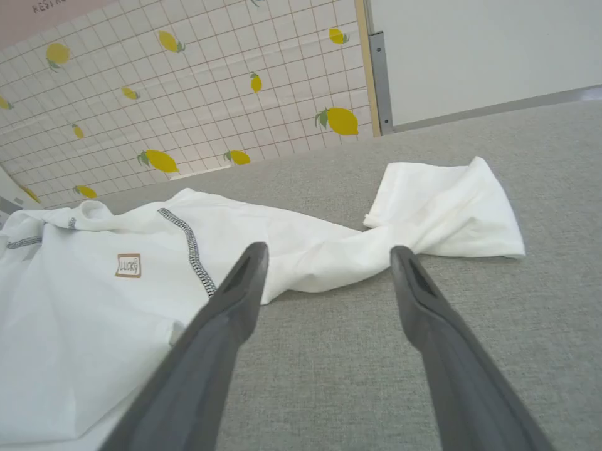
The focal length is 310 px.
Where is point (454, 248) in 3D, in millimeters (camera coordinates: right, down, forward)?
(103, 15, 201)

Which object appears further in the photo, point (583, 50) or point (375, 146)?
point (583, 50)

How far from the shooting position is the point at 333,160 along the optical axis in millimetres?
359

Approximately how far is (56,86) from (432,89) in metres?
1.105

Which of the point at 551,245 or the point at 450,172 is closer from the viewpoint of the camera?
the point at 551,245

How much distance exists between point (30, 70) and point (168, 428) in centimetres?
117.4

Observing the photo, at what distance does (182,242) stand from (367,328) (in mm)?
178

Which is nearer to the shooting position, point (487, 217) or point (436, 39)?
point (487, 217)

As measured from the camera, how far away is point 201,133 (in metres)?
0.933

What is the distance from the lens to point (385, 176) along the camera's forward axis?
286mm

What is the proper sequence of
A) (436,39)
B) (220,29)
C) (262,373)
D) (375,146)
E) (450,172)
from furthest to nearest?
1. (436,39)
2. (220,29)
3. (375,146)
4. (450,172)
5. (262,373)

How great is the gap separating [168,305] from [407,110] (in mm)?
986

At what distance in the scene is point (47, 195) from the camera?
1148mm

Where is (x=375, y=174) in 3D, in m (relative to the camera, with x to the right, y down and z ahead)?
(0.074, -0.051, 0.305)

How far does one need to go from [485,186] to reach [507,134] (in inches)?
5.48

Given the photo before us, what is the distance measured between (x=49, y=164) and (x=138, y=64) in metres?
0.525

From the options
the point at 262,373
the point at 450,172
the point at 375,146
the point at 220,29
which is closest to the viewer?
the point at 262,373

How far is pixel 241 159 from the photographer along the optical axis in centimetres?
97.3

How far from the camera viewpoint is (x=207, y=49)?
0.783m

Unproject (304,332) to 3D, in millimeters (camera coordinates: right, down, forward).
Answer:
(2, 65, 187)

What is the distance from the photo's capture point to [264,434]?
15.1 centimetres

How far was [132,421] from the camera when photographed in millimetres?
54

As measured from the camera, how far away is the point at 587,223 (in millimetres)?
201
